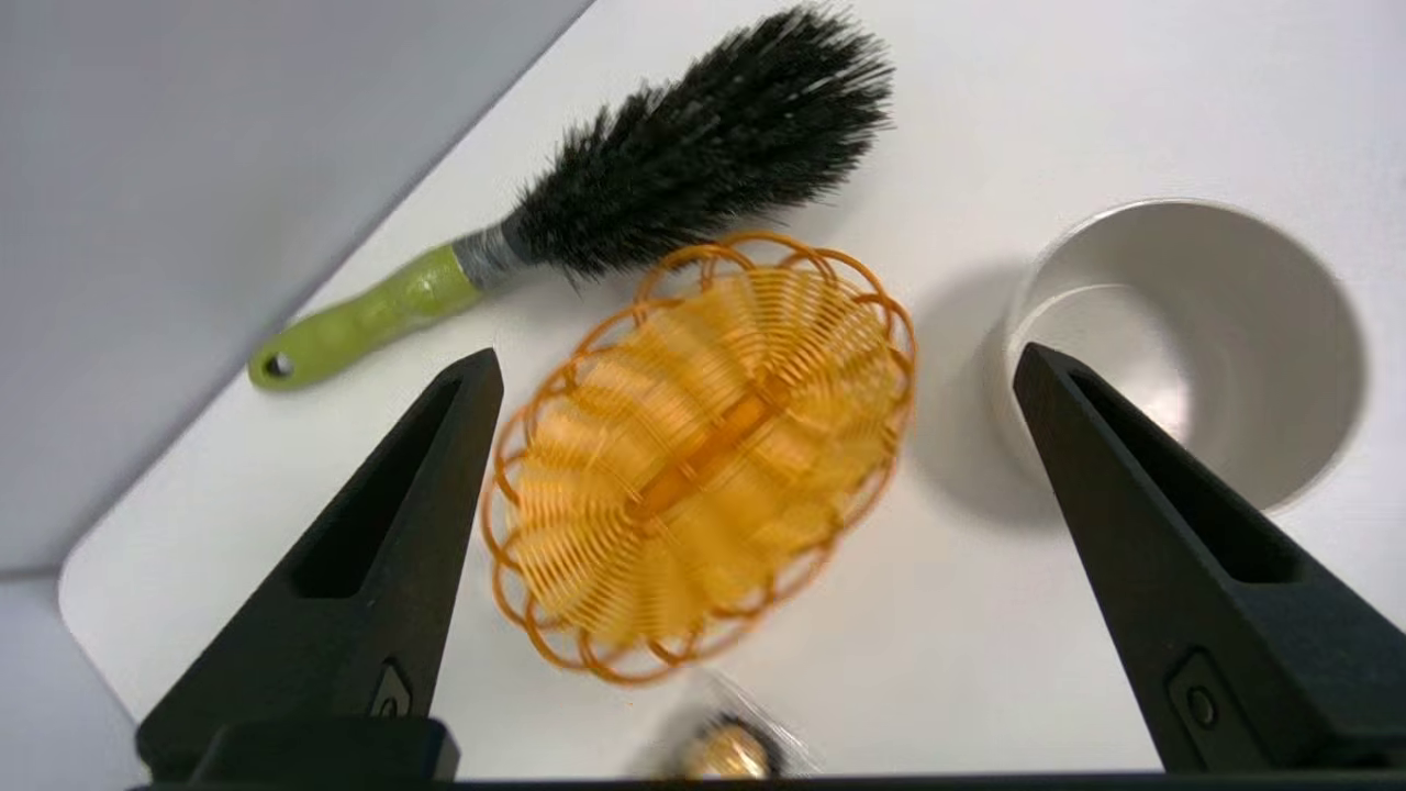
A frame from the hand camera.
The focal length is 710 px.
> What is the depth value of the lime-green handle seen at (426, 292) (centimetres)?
31.9 cm
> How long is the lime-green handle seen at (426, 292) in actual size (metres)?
0.114 m
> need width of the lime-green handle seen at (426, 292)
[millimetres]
24 mm
